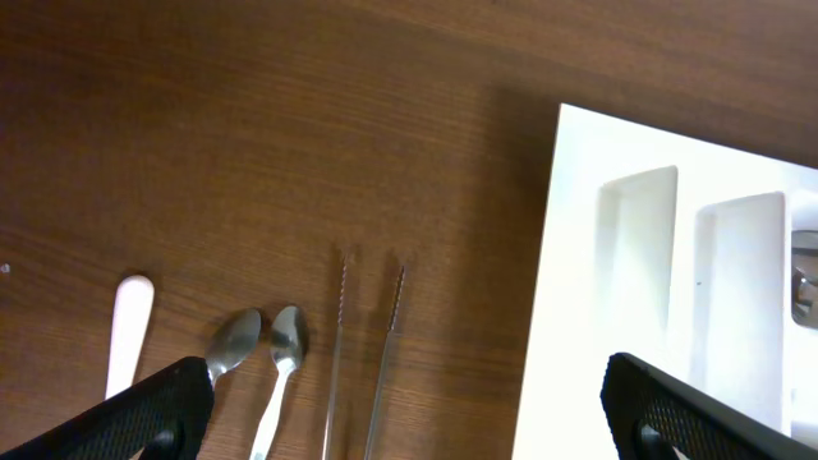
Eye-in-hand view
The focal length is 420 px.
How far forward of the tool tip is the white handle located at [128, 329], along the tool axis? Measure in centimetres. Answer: About 14.0 cm.
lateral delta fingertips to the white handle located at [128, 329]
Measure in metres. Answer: Roughly 0.183 m to the left.
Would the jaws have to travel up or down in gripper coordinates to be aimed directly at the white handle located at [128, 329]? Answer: It's down.
